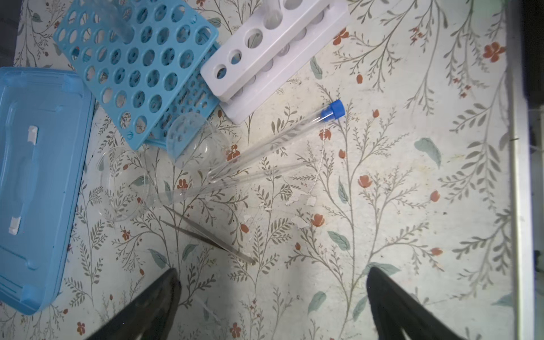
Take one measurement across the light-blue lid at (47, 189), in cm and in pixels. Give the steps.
Actual size: about 33.4 cm
Edge pixels: (47, 68), (47, 305)
Size in the image = 305 - 68 = 237 px
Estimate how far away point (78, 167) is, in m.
0.279
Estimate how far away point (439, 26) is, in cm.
17.4
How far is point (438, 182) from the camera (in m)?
0.167
